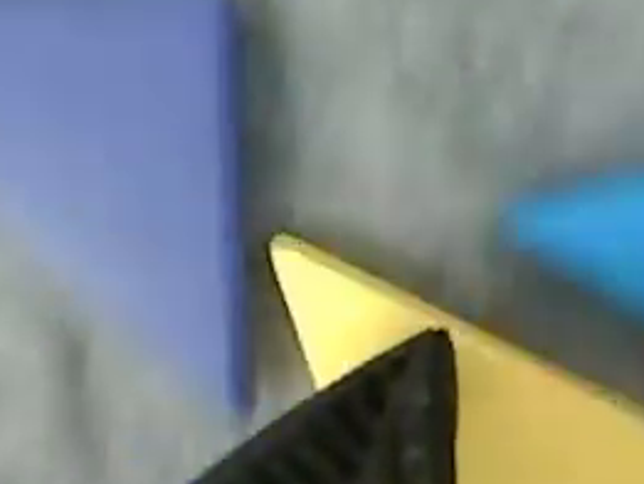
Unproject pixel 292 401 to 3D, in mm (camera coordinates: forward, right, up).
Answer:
(128, -3, -18)

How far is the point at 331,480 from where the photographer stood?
0.345ft

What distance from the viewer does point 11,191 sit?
0.409ft

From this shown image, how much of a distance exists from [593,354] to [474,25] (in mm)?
40

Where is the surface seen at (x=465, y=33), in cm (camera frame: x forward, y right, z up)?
(11.9, 1.5, 2.3)

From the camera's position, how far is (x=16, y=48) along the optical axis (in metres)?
0.122

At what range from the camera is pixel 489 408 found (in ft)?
0.402

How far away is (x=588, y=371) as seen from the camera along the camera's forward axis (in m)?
0.126

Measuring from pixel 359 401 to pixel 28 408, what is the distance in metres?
0.038

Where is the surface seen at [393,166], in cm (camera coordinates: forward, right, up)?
(12.2, 0.8, 0.8)

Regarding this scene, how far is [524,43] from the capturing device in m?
0.119

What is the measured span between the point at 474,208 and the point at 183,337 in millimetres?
34

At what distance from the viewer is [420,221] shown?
0.123 m

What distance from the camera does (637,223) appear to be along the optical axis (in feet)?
0.382

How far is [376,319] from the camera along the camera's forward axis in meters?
0.123
